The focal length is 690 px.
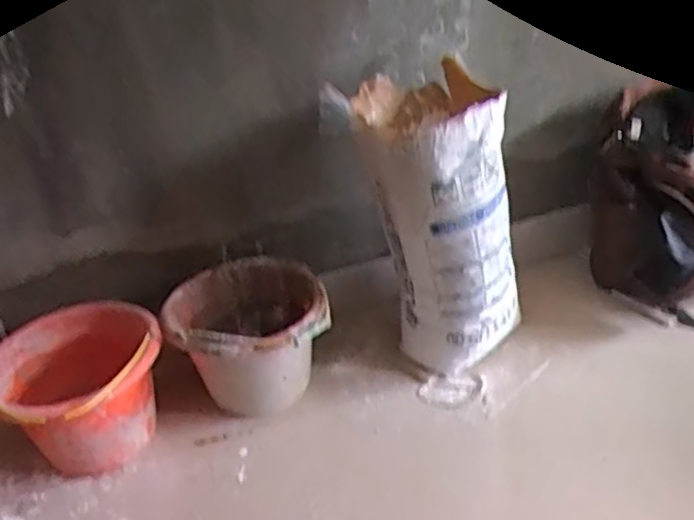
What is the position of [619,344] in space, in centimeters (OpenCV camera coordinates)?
(52.8, 16.4, 133.4)

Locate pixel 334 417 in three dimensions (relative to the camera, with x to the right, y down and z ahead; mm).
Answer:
(-22, 286, 1245)

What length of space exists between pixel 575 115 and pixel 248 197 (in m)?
0.718

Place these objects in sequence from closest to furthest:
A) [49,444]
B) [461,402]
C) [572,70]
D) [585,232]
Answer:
[49,444]
[461,402]
[572,70]
[585,232]

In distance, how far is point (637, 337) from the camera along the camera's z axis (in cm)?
135.0

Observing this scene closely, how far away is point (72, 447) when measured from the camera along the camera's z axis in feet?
3.703

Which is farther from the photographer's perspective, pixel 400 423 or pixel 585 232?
pixel 585 232

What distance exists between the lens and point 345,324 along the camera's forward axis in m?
1.407

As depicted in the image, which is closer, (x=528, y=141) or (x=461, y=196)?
(x=461, y=196)

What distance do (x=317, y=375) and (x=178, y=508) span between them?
375 millimetres

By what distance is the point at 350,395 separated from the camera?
128.7 centimetres

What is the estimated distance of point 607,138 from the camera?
1.486 m

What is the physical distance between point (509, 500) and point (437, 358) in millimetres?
326

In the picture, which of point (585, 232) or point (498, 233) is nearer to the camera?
point (498, 233)

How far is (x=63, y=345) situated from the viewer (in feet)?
4.325

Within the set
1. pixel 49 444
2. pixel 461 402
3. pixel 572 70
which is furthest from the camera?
pixel 572 70

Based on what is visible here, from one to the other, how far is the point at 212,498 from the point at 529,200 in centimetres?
95.5

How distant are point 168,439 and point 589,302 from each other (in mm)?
912

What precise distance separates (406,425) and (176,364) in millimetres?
424

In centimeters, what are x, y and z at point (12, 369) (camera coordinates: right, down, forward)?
(-61.6, 20.2, 126.7)

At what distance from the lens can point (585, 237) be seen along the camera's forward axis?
5.258 feet

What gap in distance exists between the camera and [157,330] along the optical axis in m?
1.191

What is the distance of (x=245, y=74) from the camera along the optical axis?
1.360 m
